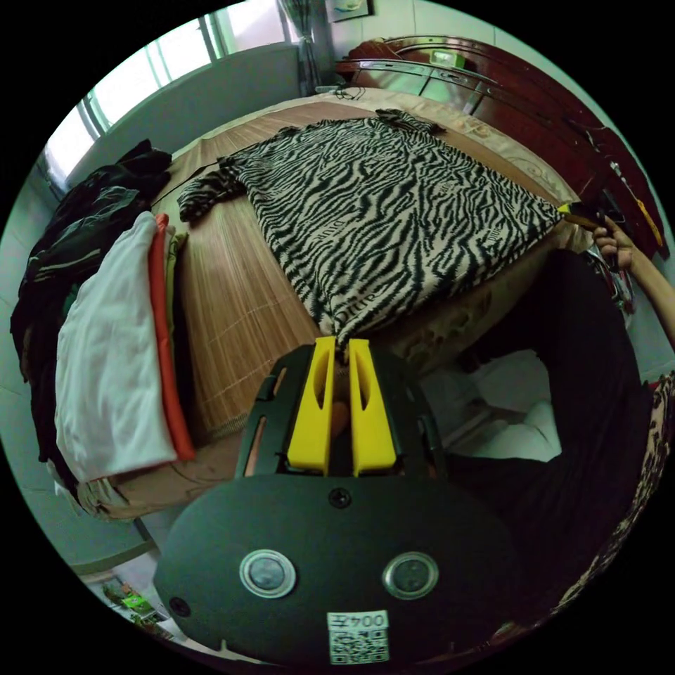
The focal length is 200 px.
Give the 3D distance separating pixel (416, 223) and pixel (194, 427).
595mm

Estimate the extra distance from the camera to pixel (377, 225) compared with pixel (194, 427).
86mm

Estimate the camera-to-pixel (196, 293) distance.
353mm

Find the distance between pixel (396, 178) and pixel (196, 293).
580mm

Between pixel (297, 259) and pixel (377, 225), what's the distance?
181mm

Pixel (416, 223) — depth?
362mm

